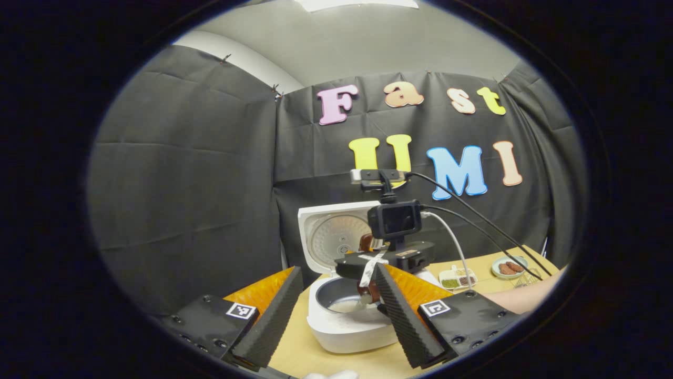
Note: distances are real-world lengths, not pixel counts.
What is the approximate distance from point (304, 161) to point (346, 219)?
664 millimetres

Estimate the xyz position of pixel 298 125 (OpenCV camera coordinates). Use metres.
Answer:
(-0.263, -0.529, 1.085)

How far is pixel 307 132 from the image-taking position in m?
1.064

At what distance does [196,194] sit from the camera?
56.4 centimetres

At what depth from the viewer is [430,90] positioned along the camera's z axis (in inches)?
31.80

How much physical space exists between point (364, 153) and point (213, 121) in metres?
0.887

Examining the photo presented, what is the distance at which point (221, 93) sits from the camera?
2.150 ft

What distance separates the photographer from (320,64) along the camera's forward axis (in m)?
1.780

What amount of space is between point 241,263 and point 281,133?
0.978 metres

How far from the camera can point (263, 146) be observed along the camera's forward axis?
984 mm

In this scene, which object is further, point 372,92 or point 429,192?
point 372,92

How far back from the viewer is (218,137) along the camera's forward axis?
2.242 feet

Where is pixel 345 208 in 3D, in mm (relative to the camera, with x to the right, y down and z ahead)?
(28, 58, 479)

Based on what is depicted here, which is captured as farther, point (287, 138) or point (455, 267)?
point (287, 138)

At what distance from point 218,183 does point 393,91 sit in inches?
48.28

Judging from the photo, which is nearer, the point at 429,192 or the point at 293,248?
the point at 429,192

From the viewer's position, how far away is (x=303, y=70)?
190.4 cm
